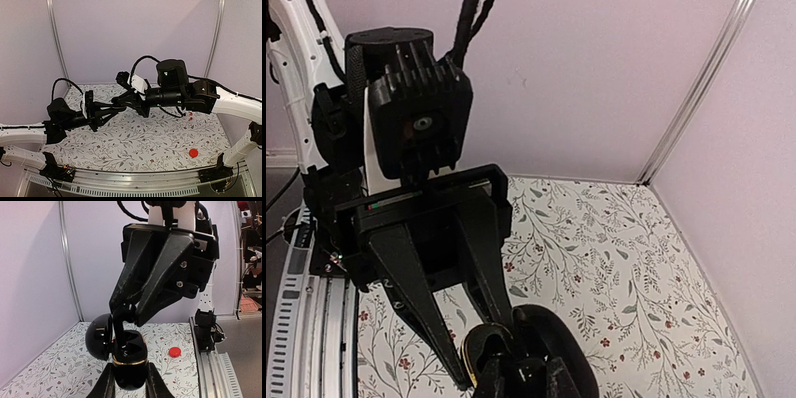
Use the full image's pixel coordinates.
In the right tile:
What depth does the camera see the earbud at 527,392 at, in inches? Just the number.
2.8
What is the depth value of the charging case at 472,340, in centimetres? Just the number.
10.8
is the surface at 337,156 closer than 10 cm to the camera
no
